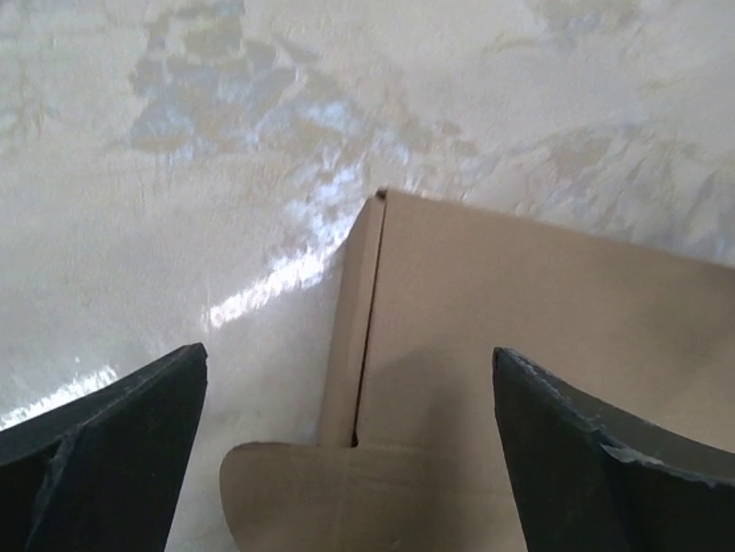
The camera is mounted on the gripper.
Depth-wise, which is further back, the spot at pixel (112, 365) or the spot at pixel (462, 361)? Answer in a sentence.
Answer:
It would be the spot at pixel (112, 365).
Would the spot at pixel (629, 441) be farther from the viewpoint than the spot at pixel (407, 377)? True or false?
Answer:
False
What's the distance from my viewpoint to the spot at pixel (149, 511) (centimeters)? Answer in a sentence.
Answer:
That's 11.1 cm.
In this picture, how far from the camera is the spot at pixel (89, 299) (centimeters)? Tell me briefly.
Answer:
Roughly 20.7 cm.
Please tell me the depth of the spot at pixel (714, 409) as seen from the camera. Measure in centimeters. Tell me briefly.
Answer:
19.4 cm or so.
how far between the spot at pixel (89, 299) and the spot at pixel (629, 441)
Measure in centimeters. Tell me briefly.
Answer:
Roughly 19.9 cm in a straight line.
